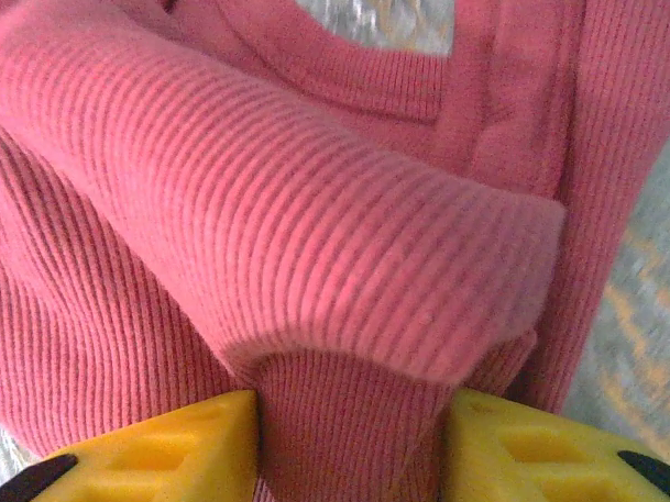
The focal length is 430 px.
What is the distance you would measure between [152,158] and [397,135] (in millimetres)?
66

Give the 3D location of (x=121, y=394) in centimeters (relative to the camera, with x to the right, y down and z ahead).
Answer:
(-4.7, 3.2, 9.5)

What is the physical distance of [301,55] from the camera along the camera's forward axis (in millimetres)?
130

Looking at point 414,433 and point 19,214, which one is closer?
point 414,433

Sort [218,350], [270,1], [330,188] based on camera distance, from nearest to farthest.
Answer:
[330,188]
[218,350]
[270,1]

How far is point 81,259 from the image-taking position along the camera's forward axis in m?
0.093

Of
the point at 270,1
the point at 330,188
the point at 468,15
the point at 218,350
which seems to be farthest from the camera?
the point at 270,1

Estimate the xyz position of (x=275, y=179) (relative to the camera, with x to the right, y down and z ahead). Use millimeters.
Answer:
(-9, -11, 66)

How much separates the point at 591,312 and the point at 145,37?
109 mm

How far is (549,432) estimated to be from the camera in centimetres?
7.0

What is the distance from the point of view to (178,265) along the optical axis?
3.05 inches

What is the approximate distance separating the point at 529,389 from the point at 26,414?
11.4 centimetres

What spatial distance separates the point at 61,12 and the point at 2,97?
2.3 cm

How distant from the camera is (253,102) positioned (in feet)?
0.244

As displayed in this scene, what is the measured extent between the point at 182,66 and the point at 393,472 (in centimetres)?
8.1

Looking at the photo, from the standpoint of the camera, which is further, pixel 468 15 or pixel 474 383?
pixel 468 15

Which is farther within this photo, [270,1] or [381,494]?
[270,1]

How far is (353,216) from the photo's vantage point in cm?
6.2

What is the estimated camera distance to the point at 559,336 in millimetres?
95

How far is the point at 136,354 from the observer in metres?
0.094

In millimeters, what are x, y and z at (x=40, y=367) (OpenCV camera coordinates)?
(-68, 27, 99)

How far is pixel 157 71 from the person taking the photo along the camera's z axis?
77 mm

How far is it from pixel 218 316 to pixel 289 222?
2.5 centimetres
